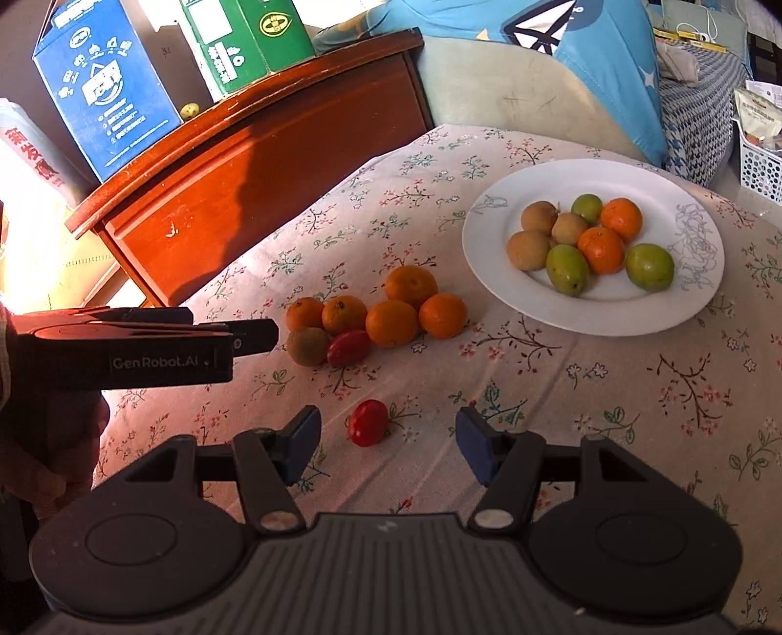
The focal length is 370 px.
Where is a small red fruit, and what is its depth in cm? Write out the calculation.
Position in the image: (367, 424)
Endpoints: (357, 445), (378, 401)
Apparent size = sqrt((378 - 357)^2 + (445 - 401)^2) = 49 px
True size: about 2.6 cm
Distance from the camera = focal length * true size / apparent size = 370 * 2.6 / 49 = 19.6 cm
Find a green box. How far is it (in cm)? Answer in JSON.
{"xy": [245, 40], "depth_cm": 26.8}
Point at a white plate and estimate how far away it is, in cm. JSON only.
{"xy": [612, 307], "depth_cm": 18.4}
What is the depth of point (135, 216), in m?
0.31
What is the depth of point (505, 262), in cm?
23.6
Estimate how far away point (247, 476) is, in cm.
7.0
